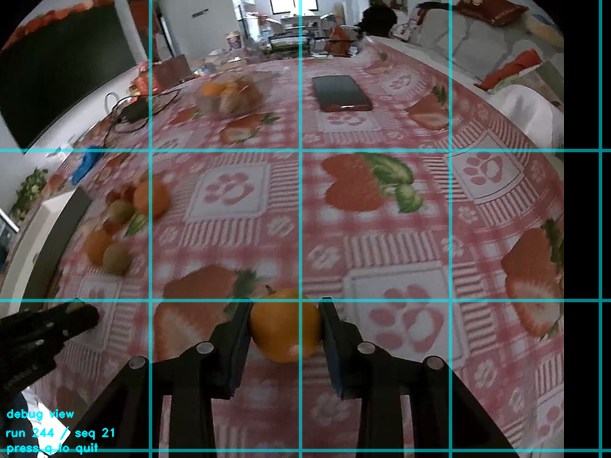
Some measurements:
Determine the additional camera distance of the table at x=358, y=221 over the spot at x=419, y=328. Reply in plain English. Approximately 5.4cm.
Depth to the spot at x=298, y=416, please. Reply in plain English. Depth: 9.1cm.
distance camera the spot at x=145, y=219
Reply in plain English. 20.4cm.
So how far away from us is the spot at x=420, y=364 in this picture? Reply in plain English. Maybe 6.0cm.
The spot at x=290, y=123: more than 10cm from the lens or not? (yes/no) Yes
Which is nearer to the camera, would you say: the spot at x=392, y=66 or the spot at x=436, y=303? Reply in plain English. It's the spot at x=436, y=303.
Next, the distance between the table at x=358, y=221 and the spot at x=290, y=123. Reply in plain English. Roughly 17.1cm in a straight line.
